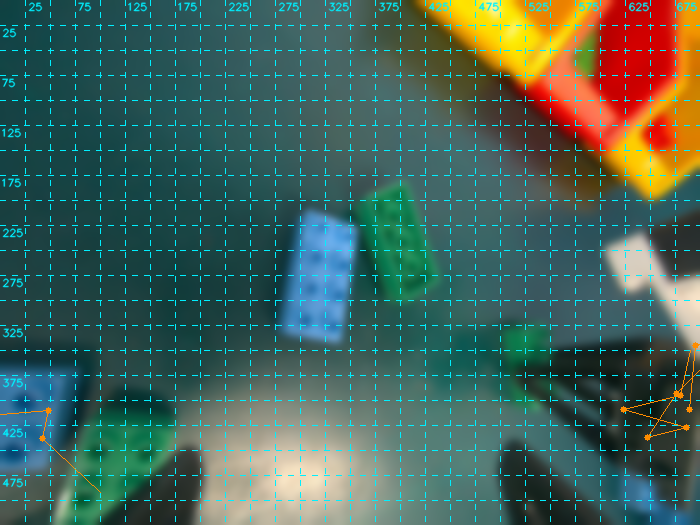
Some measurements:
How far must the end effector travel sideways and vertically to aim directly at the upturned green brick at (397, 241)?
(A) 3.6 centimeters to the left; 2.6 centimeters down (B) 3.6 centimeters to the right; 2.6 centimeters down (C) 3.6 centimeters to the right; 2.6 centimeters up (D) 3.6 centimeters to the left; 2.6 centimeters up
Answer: (C) 3.6 centimeters to the right; 2.6 centimeters up
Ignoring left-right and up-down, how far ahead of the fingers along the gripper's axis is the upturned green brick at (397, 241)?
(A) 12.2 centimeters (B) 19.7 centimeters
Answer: (A) 12.2 centimeters
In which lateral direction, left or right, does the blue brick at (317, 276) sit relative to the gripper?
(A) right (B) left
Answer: (B) left
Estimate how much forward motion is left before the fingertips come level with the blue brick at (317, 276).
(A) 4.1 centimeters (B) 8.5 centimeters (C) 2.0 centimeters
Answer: (B) 8.5 centimeters
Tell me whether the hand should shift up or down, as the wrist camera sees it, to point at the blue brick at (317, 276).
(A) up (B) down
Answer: (A) up
